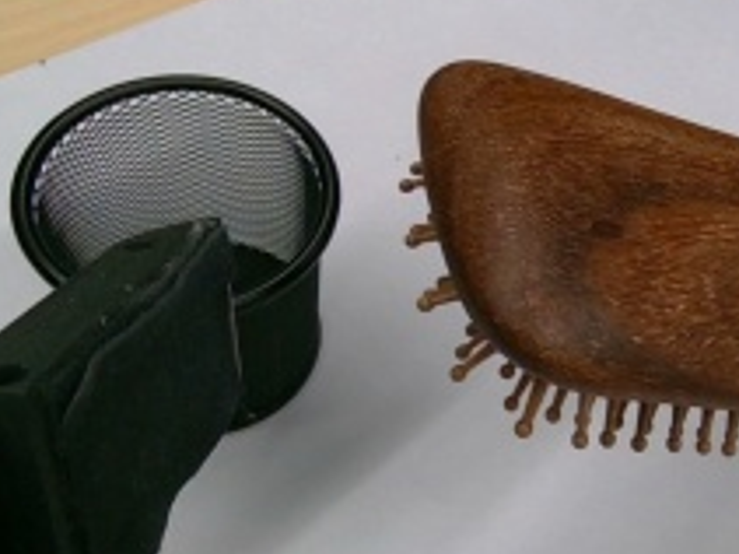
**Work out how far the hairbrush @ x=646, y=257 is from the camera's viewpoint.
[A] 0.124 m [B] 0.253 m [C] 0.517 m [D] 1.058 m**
A

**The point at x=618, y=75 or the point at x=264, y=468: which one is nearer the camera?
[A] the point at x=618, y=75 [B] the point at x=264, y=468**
B

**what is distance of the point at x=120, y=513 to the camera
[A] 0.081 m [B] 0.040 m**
A

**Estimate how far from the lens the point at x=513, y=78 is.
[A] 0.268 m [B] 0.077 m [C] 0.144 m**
C

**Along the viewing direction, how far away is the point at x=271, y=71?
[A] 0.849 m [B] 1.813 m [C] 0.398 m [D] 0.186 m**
C

